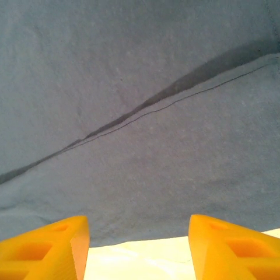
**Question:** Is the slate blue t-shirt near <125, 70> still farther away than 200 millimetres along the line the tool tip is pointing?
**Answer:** No.

